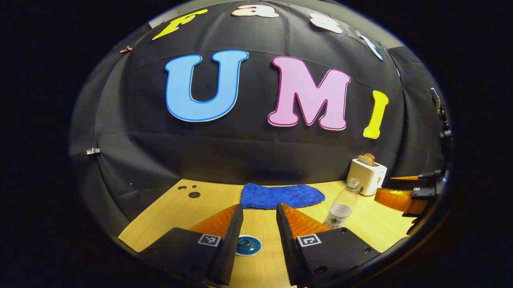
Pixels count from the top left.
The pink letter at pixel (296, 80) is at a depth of 39 cm.
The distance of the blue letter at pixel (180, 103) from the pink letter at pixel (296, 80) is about 44 cm.
